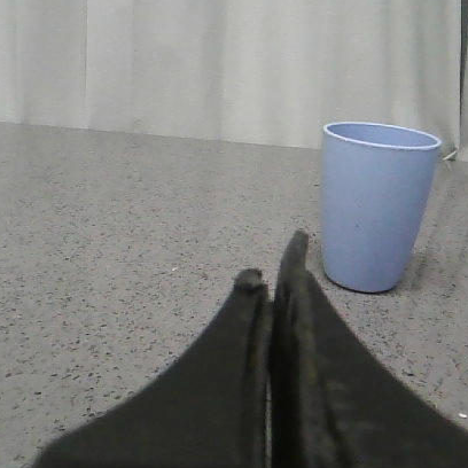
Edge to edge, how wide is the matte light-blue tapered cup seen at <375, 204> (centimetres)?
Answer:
The matte light-blue tapered cup seen at <375, 204>: about 6.8 cm.
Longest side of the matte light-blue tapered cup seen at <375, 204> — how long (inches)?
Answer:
I make the matte light-blue tapered cup seen at <375, 204> about 4.8 in.
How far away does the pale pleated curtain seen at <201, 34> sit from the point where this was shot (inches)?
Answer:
29.4 in or so.
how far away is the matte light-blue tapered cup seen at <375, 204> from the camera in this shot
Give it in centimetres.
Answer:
Roughly 35.5 cm from the viewpoint.
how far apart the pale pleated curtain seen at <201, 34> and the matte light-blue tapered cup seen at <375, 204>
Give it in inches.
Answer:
Looks like 18.7 in.
